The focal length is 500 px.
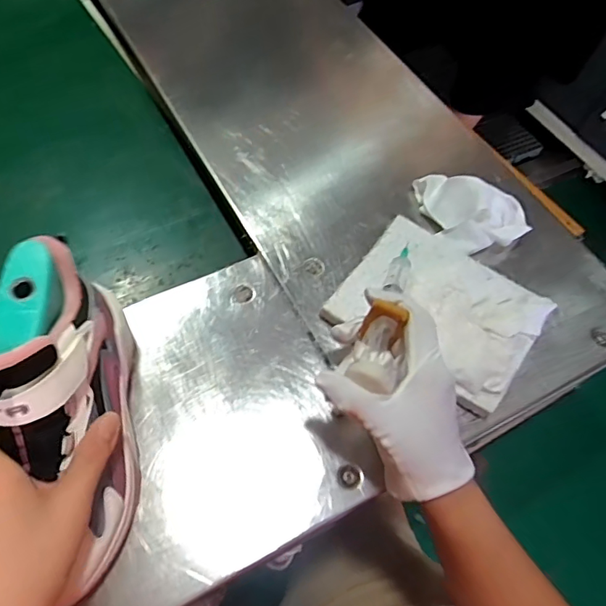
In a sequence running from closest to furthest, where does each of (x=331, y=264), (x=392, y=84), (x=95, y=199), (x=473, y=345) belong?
(x=473, y=345), (x=331, y=264), (x=95, y=199), (x=392, y=84)

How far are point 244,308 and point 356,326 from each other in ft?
0.37

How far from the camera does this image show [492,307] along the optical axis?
1.471 feet

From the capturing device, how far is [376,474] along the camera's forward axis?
0.39 meters

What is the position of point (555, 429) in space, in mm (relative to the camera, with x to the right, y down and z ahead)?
(499, 255, 1042)

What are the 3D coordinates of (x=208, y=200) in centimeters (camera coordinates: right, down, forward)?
(-10.7, -11.4, 54.7)

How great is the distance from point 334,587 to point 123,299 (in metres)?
0.38

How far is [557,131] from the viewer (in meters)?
1.68

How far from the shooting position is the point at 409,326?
1.176 ft

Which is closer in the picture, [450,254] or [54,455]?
[54,455]

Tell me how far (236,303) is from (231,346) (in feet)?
0.14

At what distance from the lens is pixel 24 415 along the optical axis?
0.854 feet

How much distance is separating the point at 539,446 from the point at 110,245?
939 millimetres

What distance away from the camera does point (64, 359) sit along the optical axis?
0.908 feet

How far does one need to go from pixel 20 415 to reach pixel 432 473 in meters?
0.26

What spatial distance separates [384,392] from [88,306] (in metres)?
0.21

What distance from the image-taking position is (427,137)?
2.030ft

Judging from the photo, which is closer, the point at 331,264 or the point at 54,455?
the point at 54,455

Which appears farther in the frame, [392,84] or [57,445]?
[392,84]

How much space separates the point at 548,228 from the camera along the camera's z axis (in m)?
0.52

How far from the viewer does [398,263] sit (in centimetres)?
41.5

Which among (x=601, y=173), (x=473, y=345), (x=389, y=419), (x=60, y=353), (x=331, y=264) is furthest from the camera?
(x=601, y=173)

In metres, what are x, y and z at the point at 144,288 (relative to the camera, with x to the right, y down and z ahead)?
(-0.159, -0.014, 0.484)
